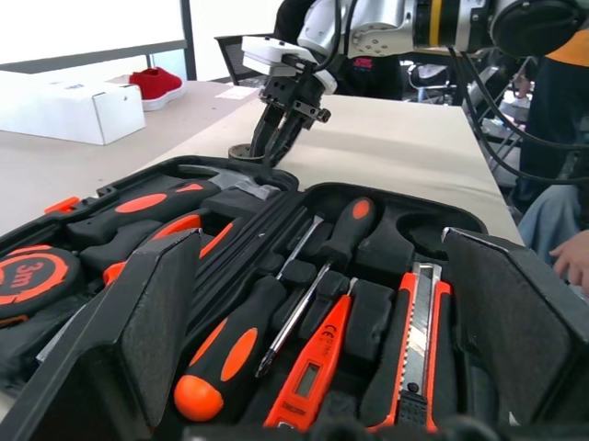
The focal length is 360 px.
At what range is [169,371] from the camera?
2.98 inches

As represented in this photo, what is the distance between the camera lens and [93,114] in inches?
17.80

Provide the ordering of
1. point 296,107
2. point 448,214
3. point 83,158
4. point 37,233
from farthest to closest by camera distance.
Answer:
point 83,158 → point 296,107 → point 448,214 → point 37,233

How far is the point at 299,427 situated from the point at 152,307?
101 millimetres

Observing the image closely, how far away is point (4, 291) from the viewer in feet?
0.618

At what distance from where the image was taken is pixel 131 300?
64mm

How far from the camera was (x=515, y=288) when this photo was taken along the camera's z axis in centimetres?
7.1

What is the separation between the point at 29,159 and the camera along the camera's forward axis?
1.380ft

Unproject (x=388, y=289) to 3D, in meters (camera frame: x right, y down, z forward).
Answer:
(0.055, 0.039, 0.208)

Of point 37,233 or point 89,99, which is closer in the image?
point 37,233

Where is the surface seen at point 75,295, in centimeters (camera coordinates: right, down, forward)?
(-12.1, 4.1, 19.9)

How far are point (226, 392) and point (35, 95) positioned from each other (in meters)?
0.492

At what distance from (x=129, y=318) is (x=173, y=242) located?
26mm

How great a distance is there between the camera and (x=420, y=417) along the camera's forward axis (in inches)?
5.85

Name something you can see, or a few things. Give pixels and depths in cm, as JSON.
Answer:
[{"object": "utility knife", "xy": [418, 340], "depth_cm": 18.2}, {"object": "orange tester", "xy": [313, 368], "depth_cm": 16.4}]

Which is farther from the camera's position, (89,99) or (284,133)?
(89,99)

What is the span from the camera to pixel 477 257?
86 millimetres

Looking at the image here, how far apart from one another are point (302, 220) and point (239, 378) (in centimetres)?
14.3
